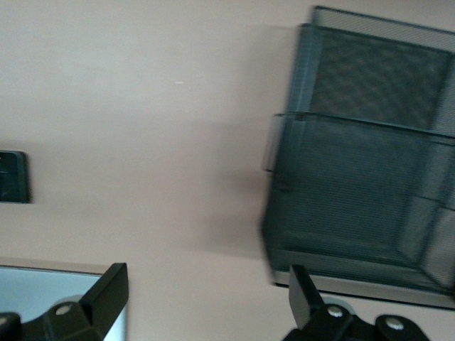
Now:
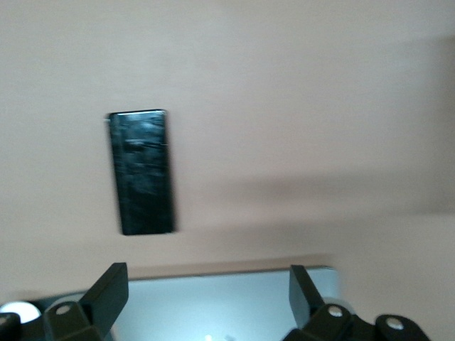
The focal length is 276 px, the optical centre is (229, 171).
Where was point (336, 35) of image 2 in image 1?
[139, 105]
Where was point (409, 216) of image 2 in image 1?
[185, 248]
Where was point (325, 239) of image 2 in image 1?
[121, 255]
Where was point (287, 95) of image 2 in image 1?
[98, 143]
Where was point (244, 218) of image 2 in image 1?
[59, 228]
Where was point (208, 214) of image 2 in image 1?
[31, 221]
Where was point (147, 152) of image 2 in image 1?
out of view
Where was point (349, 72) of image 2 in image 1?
[146, 134]
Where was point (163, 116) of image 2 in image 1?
out of view
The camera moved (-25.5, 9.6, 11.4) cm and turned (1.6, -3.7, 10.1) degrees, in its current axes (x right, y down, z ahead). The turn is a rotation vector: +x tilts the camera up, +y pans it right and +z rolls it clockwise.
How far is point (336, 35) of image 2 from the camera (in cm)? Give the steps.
Match in image 1: (139, 105)
Lens distortion: small
With the camera's turn undone = (139, 105) rotated by (-1.6, 3.7, -10.1) degrees = (150, 129)
Disparity in x = 150 − 336 = -186 px
Pixels from centre = 150 − 229 = -79 px
Depth = (focal length × move right − pixels from centre × move ahead) ÷ disparity = (276 × (-25.5) − (-79) × 11.4) ÷ (-186) = (-7038 − (-900.6)) ÷ (-186) = -6137.4 ÷ (-186) = 33.0 cm
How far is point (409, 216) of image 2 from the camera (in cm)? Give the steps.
Match in image 1: (185, 248)
Lens distortion: small
With the camera's turn undone = (185, 248) rotated by (-1.6, 3.7, -10.1) degrees = (218, 261)
Disparity in x = 218 − 409 = -191 px
Pixels from centre = 218 − 229 = -11 px
Depth = (focal length × move right − pixels from centre × move ahead) ÷ disparity = (276 × (-25.5) − (-11) × 11.4) ÷ (-191) = (-7038 − (-125.4)) ÷ (-191) = -6912.6 ÷ (-191) = 36.2 cm
